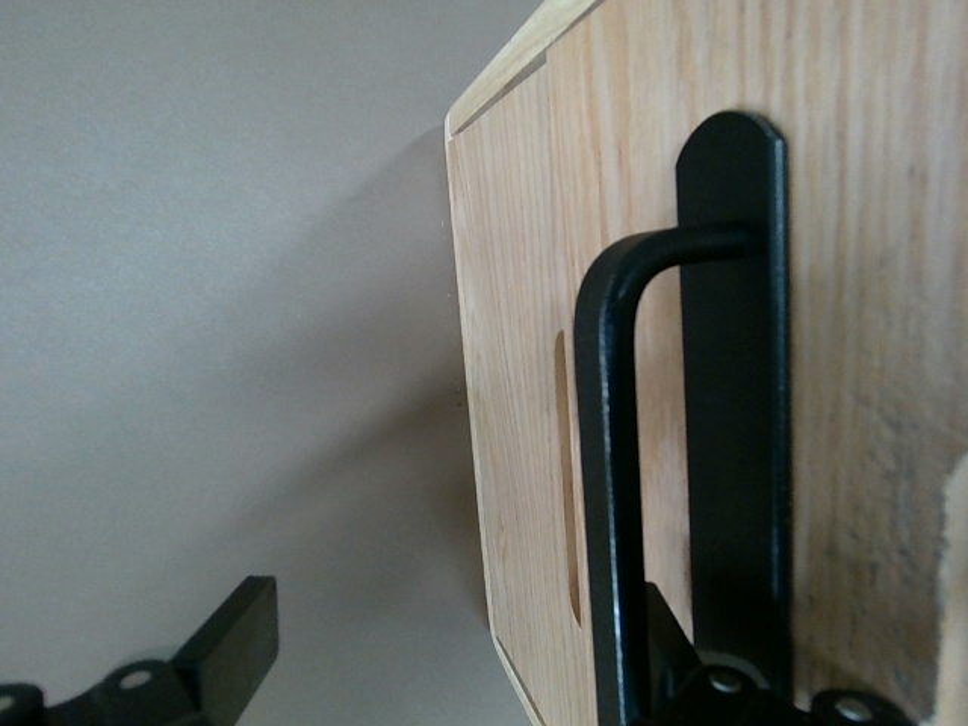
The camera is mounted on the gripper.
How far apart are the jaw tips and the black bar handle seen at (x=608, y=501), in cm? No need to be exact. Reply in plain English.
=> The straight-line distance between the gripper tips and the black bar handle seen at (x=608, y=501) is 7 centimetres.
